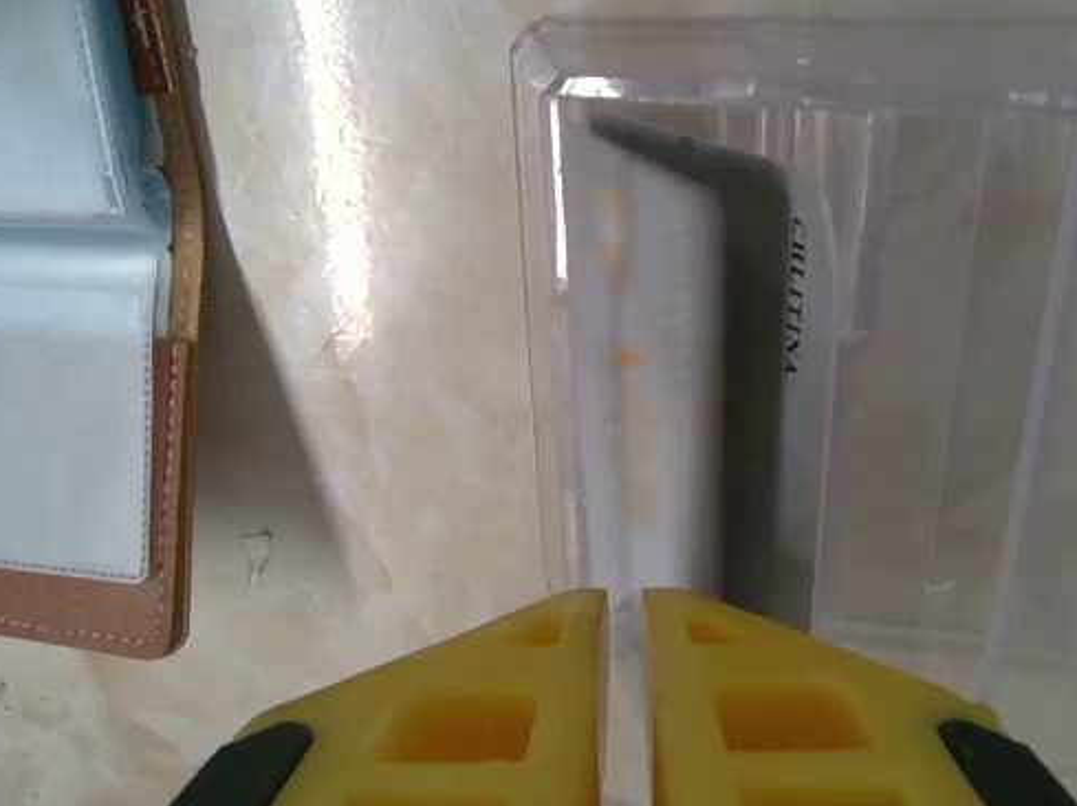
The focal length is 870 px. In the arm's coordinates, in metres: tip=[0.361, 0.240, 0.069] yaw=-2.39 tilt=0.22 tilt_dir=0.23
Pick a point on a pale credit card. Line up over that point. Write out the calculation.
Pale credit card: at (666, 364)
Spot straight below the gripper: (651, 541)
Offset right in the image ≈ 0.001 m
Offset up in the image ≈ 0.023 m
Image right, in the arm's axes = (cos(yaw), sin(yaw)) = (cos(-2.39), sin(-2.39)) = (-0.731, -0.683)
Image up, in the arm's axes = (-sin(yaw), cos(yaw)) = (0.683, -0.731)
Move = offset right × image right + offset up × image up = 0.001 × (-0.731, -0.683) + 0.023 × (0.683, -0.731) = (0.015, -0.017) m
Target = tip + move = (0.361, 0.240) + (0.015, -0.017) = (0.376, 0.223) m
Distance to move = √(0.015² + (-0.017)²) = 0.023 m
Already lined up (within 0.02 m)? 0.023 ≥ 0.02, so no
